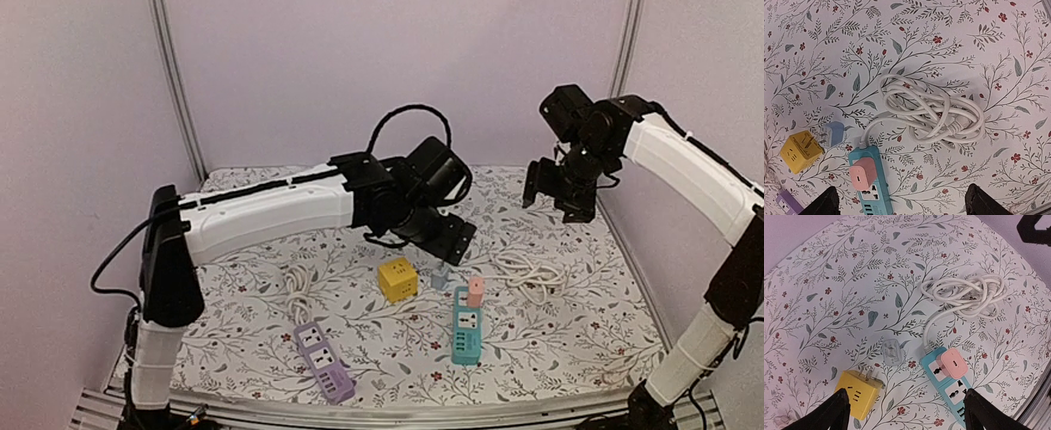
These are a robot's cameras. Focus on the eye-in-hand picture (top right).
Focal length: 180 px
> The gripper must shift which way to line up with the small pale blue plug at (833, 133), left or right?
left
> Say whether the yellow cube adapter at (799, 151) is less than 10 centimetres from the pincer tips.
nope
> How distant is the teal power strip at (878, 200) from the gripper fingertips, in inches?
9.3
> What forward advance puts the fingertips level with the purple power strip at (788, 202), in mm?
156
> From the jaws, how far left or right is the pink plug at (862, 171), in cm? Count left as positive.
5.5
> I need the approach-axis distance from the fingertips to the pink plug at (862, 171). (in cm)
12.1
